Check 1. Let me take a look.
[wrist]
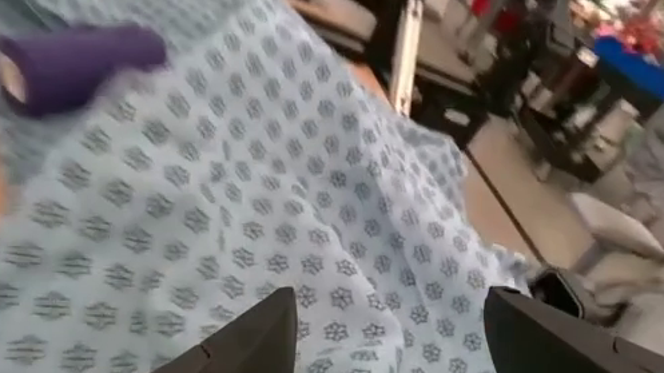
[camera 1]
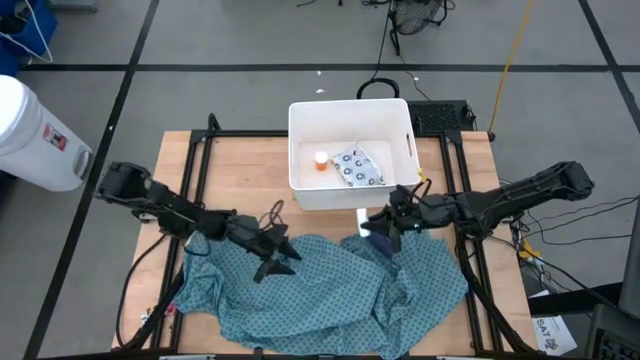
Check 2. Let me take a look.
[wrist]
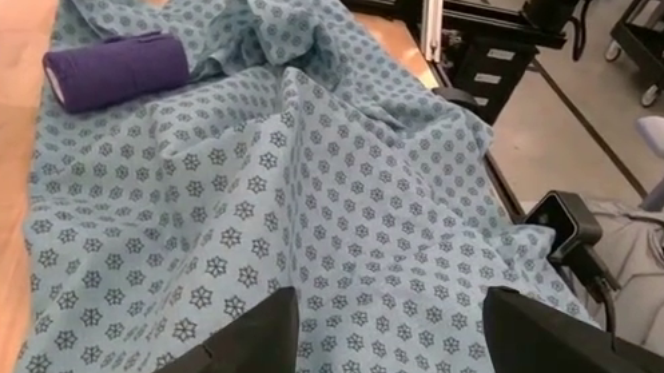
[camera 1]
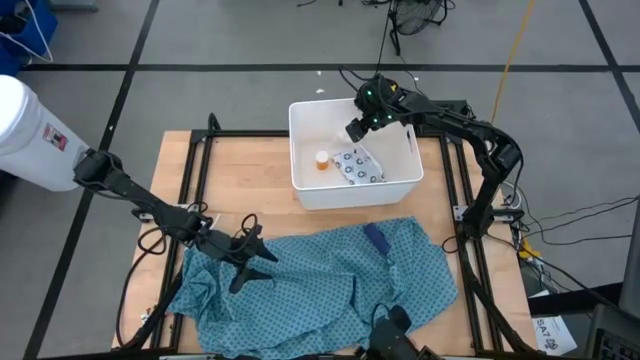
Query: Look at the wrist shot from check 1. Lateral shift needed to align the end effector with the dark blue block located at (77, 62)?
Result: left by 7.1 inches
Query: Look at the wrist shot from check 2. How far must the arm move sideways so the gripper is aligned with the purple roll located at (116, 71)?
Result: left by 7.7 inches
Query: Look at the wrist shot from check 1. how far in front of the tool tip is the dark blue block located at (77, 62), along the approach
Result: ~7.5 inches
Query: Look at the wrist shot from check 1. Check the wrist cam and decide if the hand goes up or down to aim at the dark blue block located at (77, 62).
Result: up
